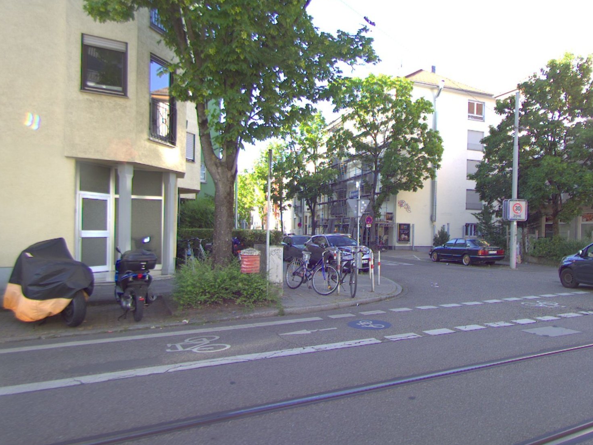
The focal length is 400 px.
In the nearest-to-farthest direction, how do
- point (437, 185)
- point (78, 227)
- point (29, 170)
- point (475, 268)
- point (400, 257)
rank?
point (29, 170) < point (78, 227) < point (475, 268) < point (400, 257) < point (437, 185)

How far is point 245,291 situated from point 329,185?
3655 cm

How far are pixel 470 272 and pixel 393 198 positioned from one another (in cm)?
2092

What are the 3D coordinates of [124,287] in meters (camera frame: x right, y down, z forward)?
(-2.75, 1.02, 6.66)

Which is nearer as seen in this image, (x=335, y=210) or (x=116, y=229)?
(x=116, y=229)

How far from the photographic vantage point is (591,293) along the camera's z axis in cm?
951

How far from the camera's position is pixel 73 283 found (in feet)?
21.1

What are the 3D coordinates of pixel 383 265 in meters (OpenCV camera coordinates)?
(3.87, 1.83, 17.27)

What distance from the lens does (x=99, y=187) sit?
12169mm

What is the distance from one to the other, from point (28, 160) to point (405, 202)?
29889 millimetres

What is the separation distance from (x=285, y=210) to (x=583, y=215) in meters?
49.5

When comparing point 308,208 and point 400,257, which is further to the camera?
point 308,208

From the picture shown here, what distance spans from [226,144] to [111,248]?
6.32 m

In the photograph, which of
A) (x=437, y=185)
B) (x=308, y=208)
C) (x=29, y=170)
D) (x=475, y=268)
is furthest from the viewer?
(x=308, y=208)

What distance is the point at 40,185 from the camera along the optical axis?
9.58 m

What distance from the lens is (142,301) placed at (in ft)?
22.6

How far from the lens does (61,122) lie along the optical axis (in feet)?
31.4

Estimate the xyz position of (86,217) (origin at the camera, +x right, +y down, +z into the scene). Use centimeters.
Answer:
(-583, -12, 1174)

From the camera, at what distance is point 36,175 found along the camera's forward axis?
9566mm

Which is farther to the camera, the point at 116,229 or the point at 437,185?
the point at 437,185

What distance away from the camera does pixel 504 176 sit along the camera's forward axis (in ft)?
74.5

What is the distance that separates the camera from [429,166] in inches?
1257

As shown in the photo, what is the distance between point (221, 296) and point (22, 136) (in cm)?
584
